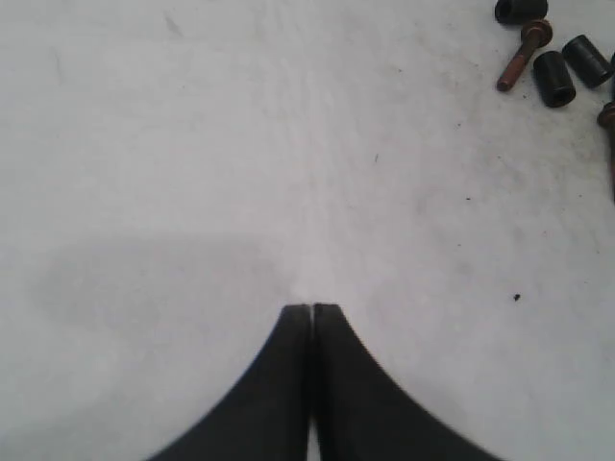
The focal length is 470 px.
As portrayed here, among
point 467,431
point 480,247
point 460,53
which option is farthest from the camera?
point 460,53

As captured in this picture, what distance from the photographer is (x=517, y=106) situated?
29.1 cm

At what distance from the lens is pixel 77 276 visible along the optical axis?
0.165 m

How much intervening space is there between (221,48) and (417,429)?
0.215 m

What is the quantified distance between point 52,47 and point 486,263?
0.714ft

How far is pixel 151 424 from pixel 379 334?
0.088m

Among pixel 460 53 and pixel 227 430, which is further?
pixel 460 53

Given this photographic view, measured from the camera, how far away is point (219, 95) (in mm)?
225

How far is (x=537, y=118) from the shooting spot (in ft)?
0.955

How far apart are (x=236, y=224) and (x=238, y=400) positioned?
12.1 centimetres

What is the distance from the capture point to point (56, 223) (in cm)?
17.2

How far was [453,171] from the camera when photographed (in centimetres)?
24.6

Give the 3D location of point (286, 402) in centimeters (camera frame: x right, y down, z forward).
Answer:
(-0.3, 3.0, 7.5)

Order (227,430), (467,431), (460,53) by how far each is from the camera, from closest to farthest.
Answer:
(227,430) → (467,431) → (460,53)

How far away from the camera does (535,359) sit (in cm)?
20.4

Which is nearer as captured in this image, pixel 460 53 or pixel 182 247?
pixel 182 247

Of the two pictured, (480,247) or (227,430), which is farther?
(480,247)

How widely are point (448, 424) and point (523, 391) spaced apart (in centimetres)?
3.9

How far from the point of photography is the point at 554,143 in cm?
28.4

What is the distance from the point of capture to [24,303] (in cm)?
15.6

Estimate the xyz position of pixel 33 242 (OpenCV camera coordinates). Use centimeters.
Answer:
(-9.5, 1.1, 16.6)

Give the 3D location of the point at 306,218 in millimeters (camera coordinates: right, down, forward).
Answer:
(-1, 4, 205)

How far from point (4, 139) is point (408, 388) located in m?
0.180
